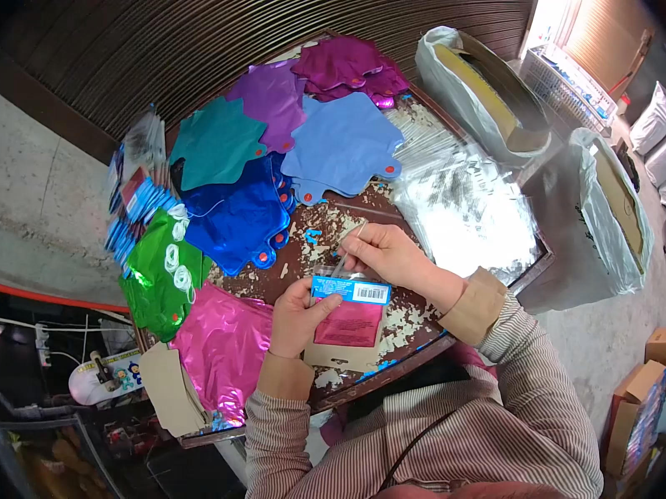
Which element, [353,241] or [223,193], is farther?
[223,193]

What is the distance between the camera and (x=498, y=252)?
36.5cm

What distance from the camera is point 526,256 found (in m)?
0.349

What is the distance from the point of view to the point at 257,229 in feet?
1.485

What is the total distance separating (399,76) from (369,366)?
60.2 centimetres

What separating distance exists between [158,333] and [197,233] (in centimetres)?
24.6

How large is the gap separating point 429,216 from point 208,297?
1.390ft

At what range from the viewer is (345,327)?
1.214ft

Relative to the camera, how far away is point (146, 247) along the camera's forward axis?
479 millimetres

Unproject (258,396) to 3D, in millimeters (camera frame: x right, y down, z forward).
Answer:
(-109, 218, 324)

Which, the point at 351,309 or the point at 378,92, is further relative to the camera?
the point at 378,92

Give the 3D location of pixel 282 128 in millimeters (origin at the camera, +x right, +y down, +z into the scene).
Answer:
(-107, -258, 498)

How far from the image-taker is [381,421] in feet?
1.011

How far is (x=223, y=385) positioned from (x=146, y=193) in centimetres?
46.1

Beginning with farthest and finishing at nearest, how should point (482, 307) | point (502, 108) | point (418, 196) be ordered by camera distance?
1. point (502, 108)
2. point (418, 196)
3. point (482, 307)

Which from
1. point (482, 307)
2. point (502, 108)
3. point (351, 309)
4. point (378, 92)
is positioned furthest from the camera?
point (502, 108)

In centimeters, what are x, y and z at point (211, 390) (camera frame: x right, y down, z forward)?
(-22.7, 26.5, 39.0)

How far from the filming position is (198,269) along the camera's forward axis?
1.551 ft

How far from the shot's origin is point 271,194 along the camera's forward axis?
46.0cm

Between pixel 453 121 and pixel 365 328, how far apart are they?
0.425 metres

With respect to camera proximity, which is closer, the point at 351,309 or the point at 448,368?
the point at 351,309

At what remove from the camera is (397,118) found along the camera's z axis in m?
0.464

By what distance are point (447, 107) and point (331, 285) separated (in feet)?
2.198
